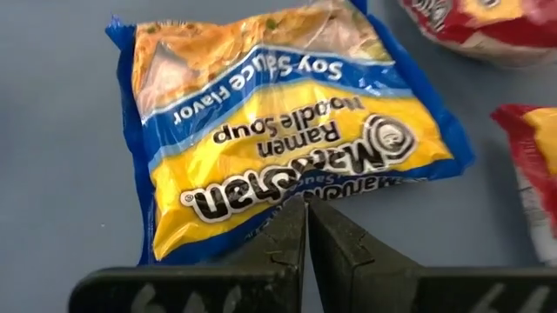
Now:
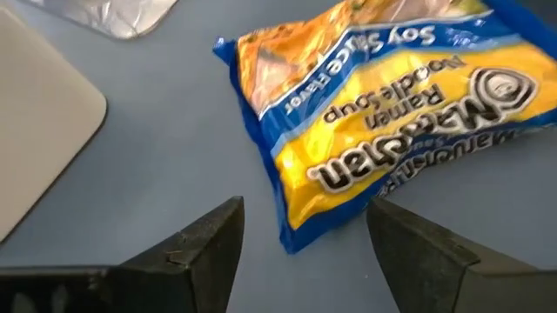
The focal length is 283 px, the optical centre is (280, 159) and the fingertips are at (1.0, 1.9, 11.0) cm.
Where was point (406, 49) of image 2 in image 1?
[312, 80]
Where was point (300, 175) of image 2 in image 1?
[173, 198]
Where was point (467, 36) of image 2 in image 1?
[370, 81]
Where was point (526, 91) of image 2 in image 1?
[409, 144]
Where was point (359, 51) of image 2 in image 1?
[265, 72]
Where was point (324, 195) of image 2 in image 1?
[197, 223]
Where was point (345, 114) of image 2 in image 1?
[236, 136]
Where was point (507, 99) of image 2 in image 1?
[392, 149]
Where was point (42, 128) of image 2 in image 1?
out of view
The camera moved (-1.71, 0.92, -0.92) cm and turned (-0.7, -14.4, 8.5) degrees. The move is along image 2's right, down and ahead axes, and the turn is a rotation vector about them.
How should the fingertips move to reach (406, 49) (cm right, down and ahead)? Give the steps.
In image 1: (312, 80)
Lens distortion: small
Corrected for the turn = (312, 80) rotated by (0.7, 14.4, -8.5) degrees = (374, 62)
Parallax in x = 374 − 406 = -32 px
Pixels from centre = 374 − 280 = 94 px
Depth = (focal length × move right − pixels from centre × move ahead) / parallax = (283 × (-1.71) − 94 × (-0.92)) / (-32) = (-483.93 − (-86.48)) / (-32) = -397.45 / (-32) = 12.4 cm
Right of the camera = (x − centre x) × depth / focal length = (406 − 280) × 12.4 / 283 = 5.5 cm
Down from the camera = (y − centre y) × depth / focal length = (49 − 159) × 12.4 / 283 = -4.8 cm
Offset = (right, down, depth) − fingertips = (5.5, -4.8, 12.4) − (1.0, 1.9, 11.0) = (4.5, -6.7, 1.4) cm
Between the fingers? no
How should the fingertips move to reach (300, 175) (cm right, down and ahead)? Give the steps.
In image 1: (173, 198)
Lens distortion: small
Corrected for the turn = (173, 198) rotated by (0.7, 14.4, -8.5) degrees = (255, 202)
Parallax in x = 255 − 300 = -45 px
Pixels from centre = 255 − 280 = -25 px
Depth = (focal length × move right − pixels from centre × move ahead) / parallax = (283 × (-1.71) − (-25) × (-0.92)) / (-45) = (-483.93 − 23) / (-45) = -506.93 / (-45) = 11.3 cm
Right of the camera = (x − centre x) × depth / focal length = (300 − 280) × 11.3 / 283 = 0.8 cm
Down from the camera = (y − centre y) × depth / focal length = (175 − 159) × 11.3 / 283 = 0.6 cm
Offset = (right, down, depth) − fingertips = (0.8, 0.6, 11.3) − (1.0, 1.9, 11.0) = (-0.2, -1.3, 0.3) cm
Between the fingers? maybe
